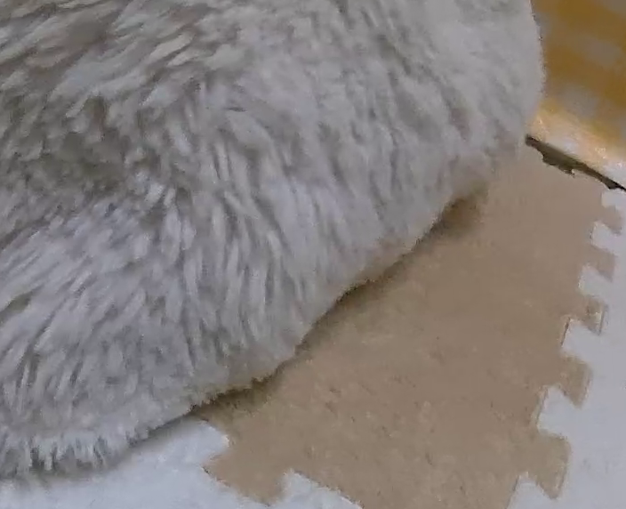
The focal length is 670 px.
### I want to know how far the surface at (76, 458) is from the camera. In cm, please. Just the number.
16.8

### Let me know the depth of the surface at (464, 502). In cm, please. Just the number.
19.6

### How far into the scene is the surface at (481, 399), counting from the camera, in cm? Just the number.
23.1

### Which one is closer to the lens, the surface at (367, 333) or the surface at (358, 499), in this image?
surface at (358, 499)

